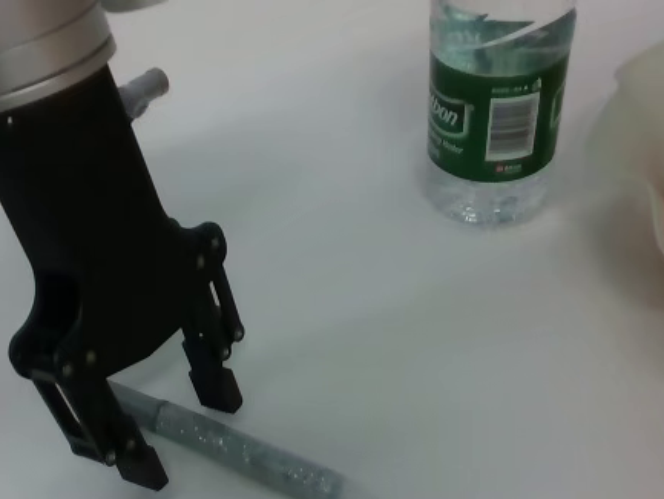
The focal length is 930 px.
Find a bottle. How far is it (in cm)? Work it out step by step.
Position in the image: (497, 76)
Endpoints: (430, 110), (560, 113)
Span in pixels = √((560 − 430)² + (113 − 110)²) = 130 px
True span ≈ 5.6 cm
Depth = focal length × true span ÷ span in pixels = 930 × 5.6 ÷ 130 = 40.1 cm
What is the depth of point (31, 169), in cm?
25.3
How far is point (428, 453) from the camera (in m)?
0.361
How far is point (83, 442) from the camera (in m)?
0.307
